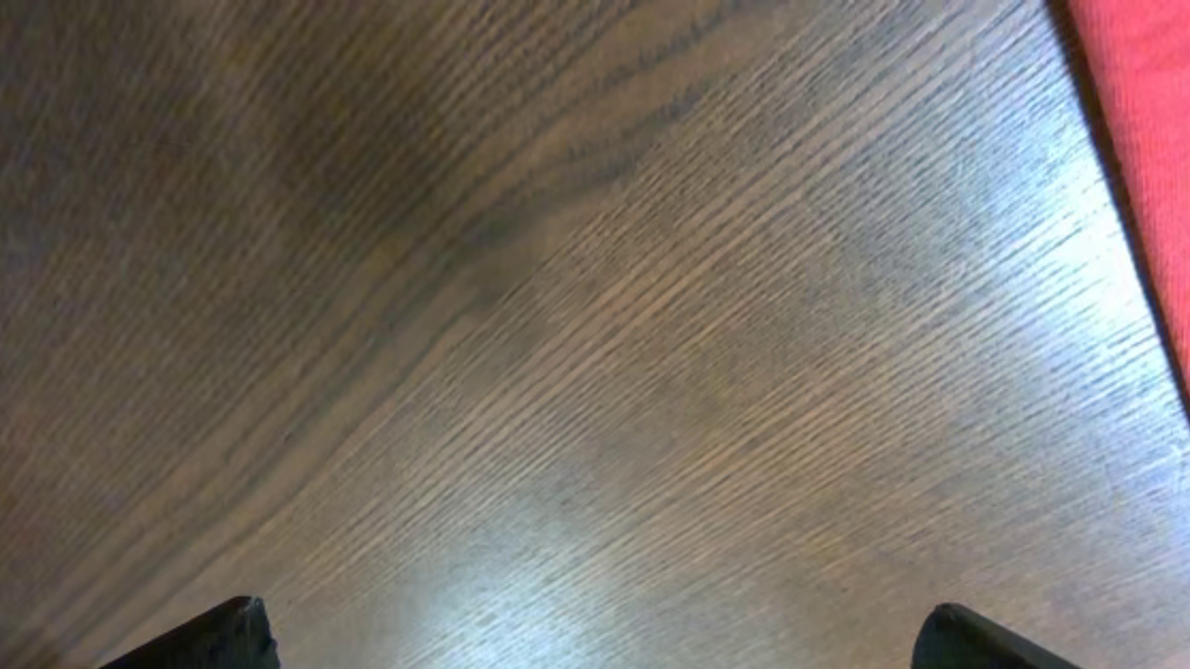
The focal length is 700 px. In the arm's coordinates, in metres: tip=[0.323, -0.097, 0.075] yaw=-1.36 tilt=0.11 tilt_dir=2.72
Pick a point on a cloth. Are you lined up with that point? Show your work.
Cloth: at (1186, 54)
Spot straight below the gripper: (619, 352)
Error right in the image: about 0.101 m
Error up in the image: about 0.067 m
Image right, in the arm's axes = (cos(yaw), sin(yaw)) = (cos(-1.36), sin(-1.36)) = (0.209, -0.978)
Image up, in the arm's axes = (-sin(yaw), cos(yaw)) = (0.978, 0.209)
Move = error right * image right + error up * image up = 0.101 * (0.209, -0.978) + 0.067 * (0.978, 0.209) = (0.087, -0.085) m
Target = tip + move = (0.323, -0.097) + (0.087, -0.085) = (0.410, -0.182) m
Distance to move = sqrt(0.087^2 + (-0.085)^2) = 0.122 m
Lined up (within 0.02 m)? 0.122 >= 0.02, so no
